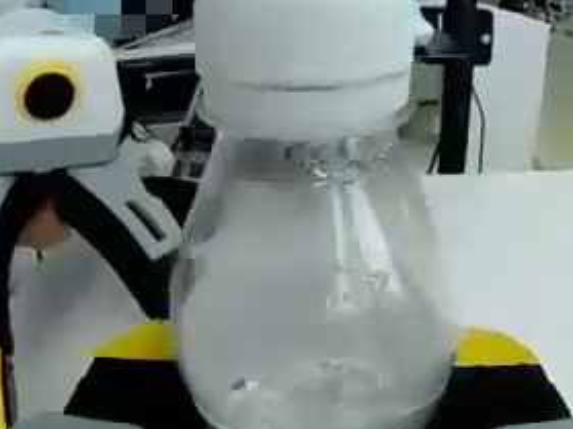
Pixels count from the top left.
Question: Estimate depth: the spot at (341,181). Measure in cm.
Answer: 6.1 cm.

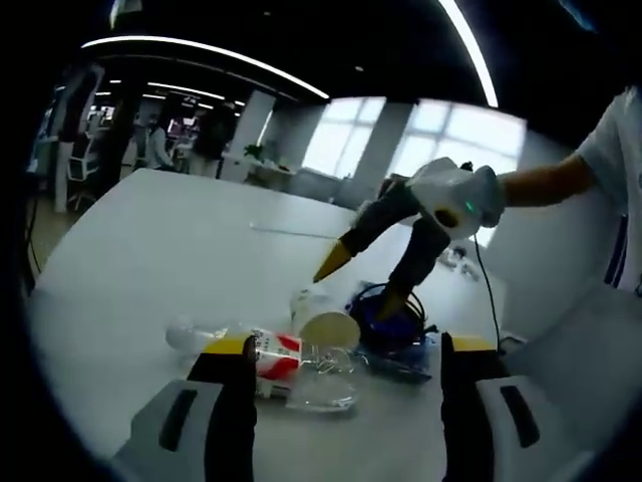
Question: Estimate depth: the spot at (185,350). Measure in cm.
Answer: 14.2 cm.

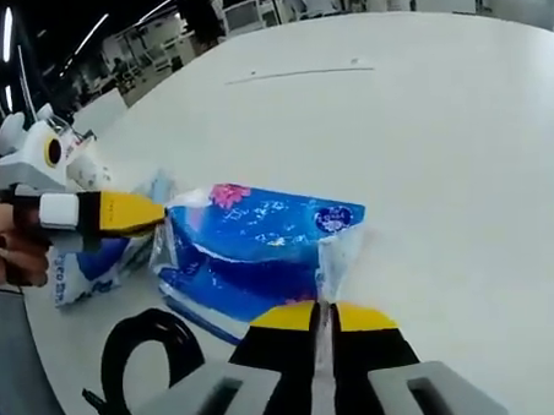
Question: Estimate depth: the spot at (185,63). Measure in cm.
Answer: 367.8 cm.

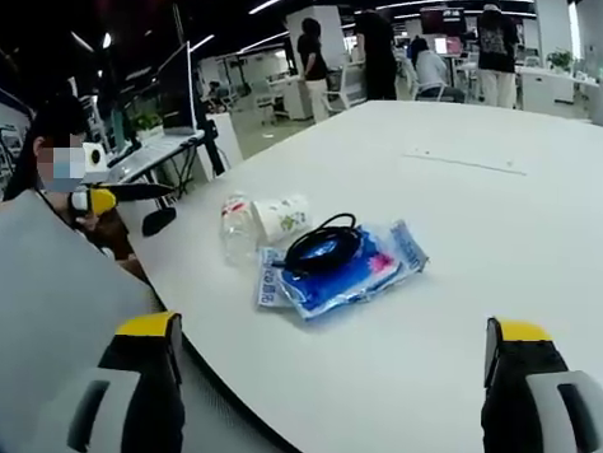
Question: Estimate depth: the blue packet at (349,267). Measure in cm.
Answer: 31.0 cm.

